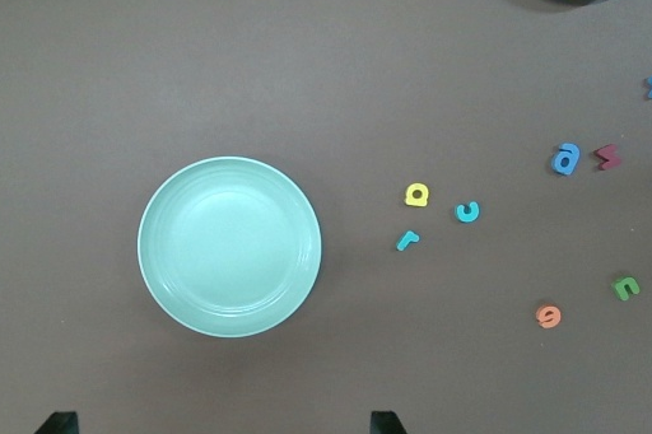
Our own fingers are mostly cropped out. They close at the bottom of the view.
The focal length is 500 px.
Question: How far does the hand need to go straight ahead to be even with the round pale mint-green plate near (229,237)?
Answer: About 15.3 in along the axis.

